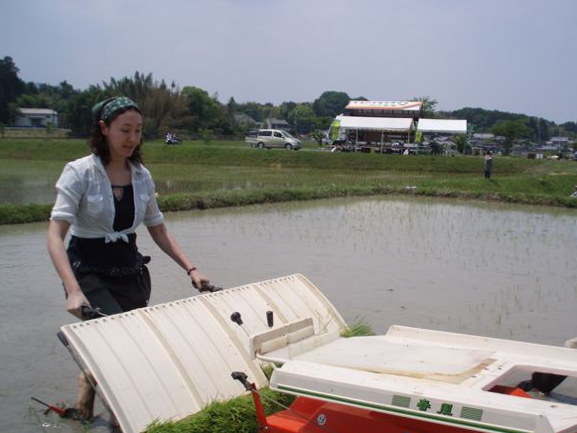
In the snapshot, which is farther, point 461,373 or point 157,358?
point 157,358

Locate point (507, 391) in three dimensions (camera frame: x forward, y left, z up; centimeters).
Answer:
(274, -99, -79)

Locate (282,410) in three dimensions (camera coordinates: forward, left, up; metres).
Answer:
(3.16, 0.03, -1.00)

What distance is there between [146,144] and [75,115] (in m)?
15.7

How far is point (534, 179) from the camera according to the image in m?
22.7

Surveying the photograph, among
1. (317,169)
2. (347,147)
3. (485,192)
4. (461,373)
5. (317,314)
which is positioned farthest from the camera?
(347,147)

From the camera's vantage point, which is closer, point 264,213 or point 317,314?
point 317,314

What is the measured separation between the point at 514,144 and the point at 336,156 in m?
30.8

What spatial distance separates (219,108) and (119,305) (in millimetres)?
69349

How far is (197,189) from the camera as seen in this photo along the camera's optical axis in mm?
18827

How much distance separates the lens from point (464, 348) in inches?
118

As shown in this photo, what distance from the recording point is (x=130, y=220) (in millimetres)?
3375

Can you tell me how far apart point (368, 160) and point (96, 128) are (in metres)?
29.0

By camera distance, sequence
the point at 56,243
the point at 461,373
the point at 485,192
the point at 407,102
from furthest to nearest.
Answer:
the point at 407,102 → the point at 485,192 → the point at 56,243 → the point at 461,373

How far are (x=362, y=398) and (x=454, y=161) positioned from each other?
29.4 m

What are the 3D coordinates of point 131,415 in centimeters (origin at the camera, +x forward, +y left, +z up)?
(276, 71, -90)

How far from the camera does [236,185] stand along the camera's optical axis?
2088 centimetres

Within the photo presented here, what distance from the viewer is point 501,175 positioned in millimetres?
28457

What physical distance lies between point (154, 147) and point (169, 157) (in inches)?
91.3

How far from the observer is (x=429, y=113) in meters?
62.0

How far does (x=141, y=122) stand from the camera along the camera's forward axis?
3.30 m

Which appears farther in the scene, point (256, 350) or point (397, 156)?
point (397, 156)

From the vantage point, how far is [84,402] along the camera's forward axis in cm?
354
